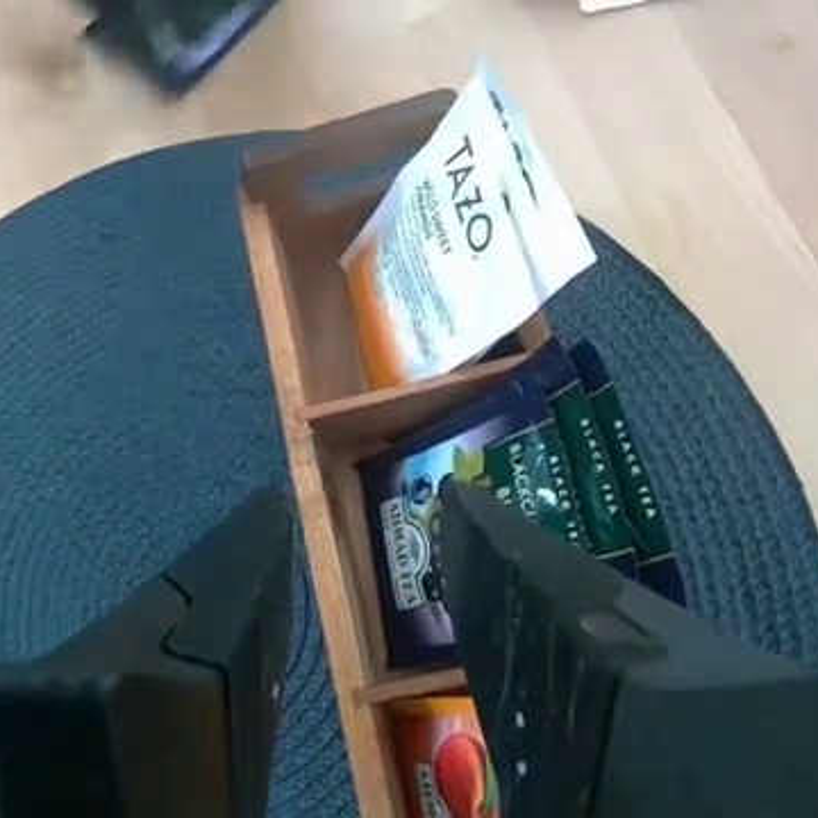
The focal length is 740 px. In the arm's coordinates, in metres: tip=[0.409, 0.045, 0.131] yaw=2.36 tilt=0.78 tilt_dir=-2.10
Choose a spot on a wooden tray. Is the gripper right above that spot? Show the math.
Wooden tray: at (341, 419)
Where the gripper would land: (424, 612)
Error right in the image: about -0.020 m
Error up in the image: about 0.052 m
Image right, in the arm's axes = (cos(yaw), sin(yaw)) = (cos(2.36), sin(2.36)) = (-0.710, 0.704)
Image up, in the arm's axes = (-sin(yaw), cos(yaw)) = (-0.704, -0.710)
Move = error right * image right + error up * image up = -0.020 * (-0.710, 0.704) + 0.052 * (-0.704, -0.710) = (-0.022, -0.051) m
New position = tip + move = (0.409, 0.045) + (-0.022, -0.051) = (0.387, -0.006) m
Length of the move = sqrt((-0.022)^2 + (-0.051)^2) = 0.056 m
Lined up (within 0.02 m)? 0.056 >= 0.02, so no
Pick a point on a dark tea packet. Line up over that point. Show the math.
Dark tea packet: at (605, 416)
Where the gripper would land: (424, 612)
Error right in the image: about 0.047 m
Error up in the image: about 0.039 m
Image right, in the arm's axes = (cos(yaw), sin(yaw)) = (cos(2.36), sin(2.36)) = (-0.710, 0.704)
Image up, in the arm's axes = (-sin(yaw), cos(yaw)) = (-0.704, -0.710)
Move = error right * image right + error up * image up = 0.047 * (-0.710, 0.704) + 0.039 * (-0.704, -0.710) = (-0.061, 0.005) m
New position = tip + move = (0.409, 0.045) + (-0.061, 0.005) = (0.348, 0.050) m
Length of the move = sqrt((-0.061)^2 + 0.005^2) = 0.061 m
Lined up to begin with (within 0.02 m)? 0.061 >= 0.02, so no
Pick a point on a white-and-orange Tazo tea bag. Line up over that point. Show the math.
White-and-orange Tazo tea bag: at (469, 248)
Where the gripper would land: (424, 612)
Error right in the image: about 0.019 m
Error up in the image: about 0.090 m
Image right, in the arm's axes = (cos(yaw), sin(yaw)) = (cos(2.36), sin(2.36)) = (-0.710, 0.704)
Image up, in the arm's axes = (-sin(yaw), cos(yaw)) = (-0.704, -0.710)
Move = error right * image right + error up * image up = 0.019 * (-0.710, 0.704) + 0.090 * (-0.704, -0.710) = (-0.077, -0.051) m
New position = tip + move = (0.409, 0.045) + (-0.077, -0.051) = (0.332, -0.006) m
Length of the move = sqrt((-0.077)^2 + (-0.051)^2) = 0.092 m
Lined up to begin with (within 0.02 m)? 0.092 >= 0.02, so no
